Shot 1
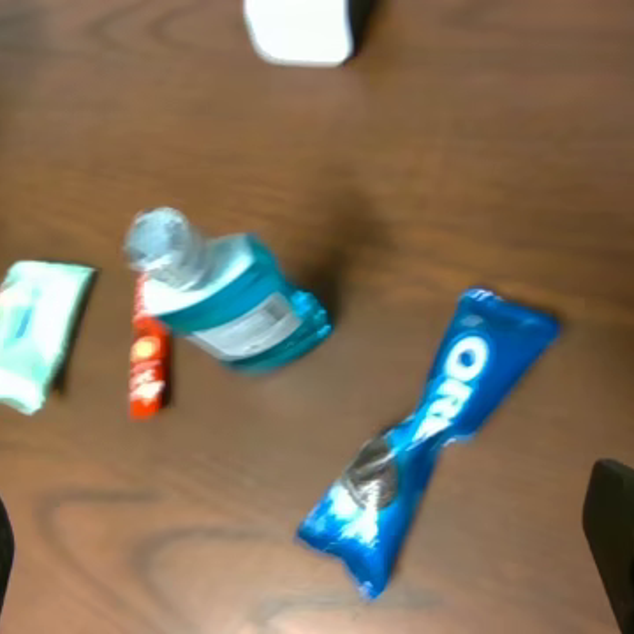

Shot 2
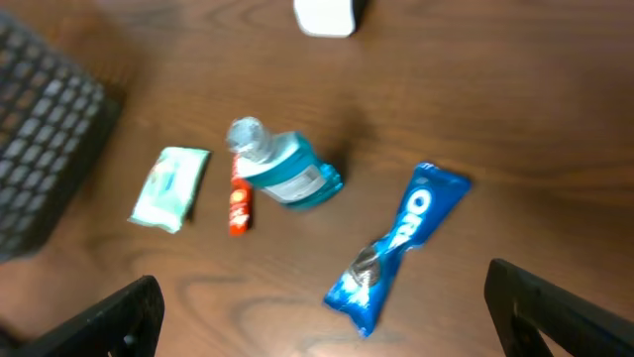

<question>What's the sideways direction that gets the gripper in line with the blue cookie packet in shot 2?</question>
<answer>Right</answer>
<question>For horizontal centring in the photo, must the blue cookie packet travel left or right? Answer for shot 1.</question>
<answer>Left</answer>
